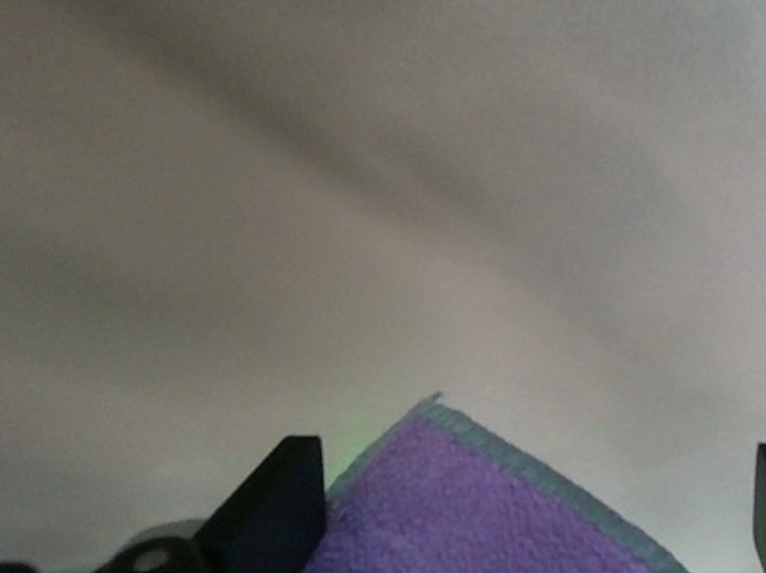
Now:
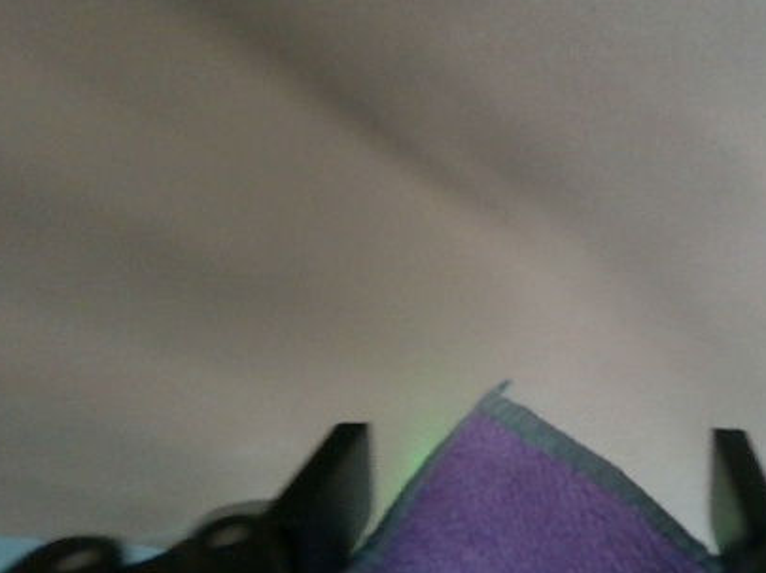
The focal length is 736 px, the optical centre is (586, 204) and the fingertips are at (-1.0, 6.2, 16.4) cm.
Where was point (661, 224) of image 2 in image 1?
[581, 240]
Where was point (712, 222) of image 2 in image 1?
[630, 238]
